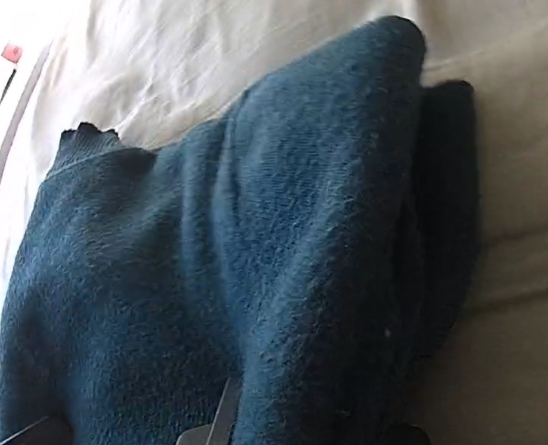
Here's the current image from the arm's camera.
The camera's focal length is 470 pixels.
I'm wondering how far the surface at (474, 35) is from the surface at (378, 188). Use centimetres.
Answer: 8.2 centimetres
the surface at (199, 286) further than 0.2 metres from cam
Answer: no
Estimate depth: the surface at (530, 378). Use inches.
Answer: 3.5 inches
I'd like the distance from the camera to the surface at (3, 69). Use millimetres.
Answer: 2236 millimetres
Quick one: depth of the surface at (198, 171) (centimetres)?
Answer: 16.1 centimetres
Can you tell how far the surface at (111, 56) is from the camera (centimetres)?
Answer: 42.7 centimetres
